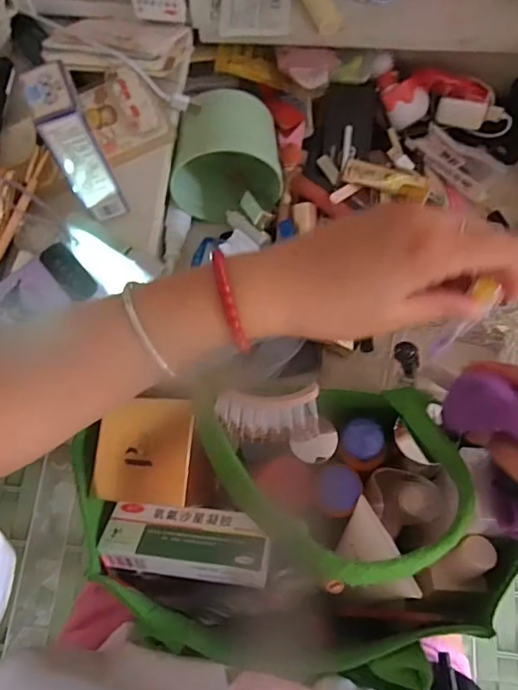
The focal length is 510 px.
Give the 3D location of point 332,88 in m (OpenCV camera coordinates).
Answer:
(0.075, -0.259, 0.517)

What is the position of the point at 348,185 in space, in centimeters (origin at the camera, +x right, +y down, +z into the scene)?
(8.5, -15.3, 49.0)

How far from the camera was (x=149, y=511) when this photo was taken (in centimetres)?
41.4

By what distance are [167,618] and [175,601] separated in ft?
0.156

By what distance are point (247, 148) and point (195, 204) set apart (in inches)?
3.30

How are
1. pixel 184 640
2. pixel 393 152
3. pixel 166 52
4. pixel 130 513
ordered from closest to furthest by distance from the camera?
1. pixel 184 640
2. pixel 130 513
3. pixel 166 52
4. pixel 393 152

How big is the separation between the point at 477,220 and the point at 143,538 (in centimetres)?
42.8

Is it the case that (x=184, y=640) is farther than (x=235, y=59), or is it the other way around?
(x=235, y=59)

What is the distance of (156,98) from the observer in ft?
1.458

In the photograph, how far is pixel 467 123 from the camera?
1.722 feet

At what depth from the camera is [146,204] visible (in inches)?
16.90

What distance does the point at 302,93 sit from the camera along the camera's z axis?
51.0cm

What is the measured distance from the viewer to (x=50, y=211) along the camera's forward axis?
42.3 cm

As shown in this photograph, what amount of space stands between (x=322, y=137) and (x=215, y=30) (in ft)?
0.468

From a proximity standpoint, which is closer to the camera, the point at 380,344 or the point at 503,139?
the point at 380,344

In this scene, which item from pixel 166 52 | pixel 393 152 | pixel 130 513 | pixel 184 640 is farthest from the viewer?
pixel 393 152

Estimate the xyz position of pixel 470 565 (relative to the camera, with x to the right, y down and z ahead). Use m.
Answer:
(0.154, 0.160, 0.372)

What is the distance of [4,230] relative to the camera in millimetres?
412

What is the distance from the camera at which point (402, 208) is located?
0.251 meters

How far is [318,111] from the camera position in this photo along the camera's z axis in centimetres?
53.4

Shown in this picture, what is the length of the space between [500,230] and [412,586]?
0.353 metres

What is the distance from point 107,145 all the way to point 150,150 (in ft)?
0.124

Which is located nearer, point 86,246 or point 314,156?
point 86,246
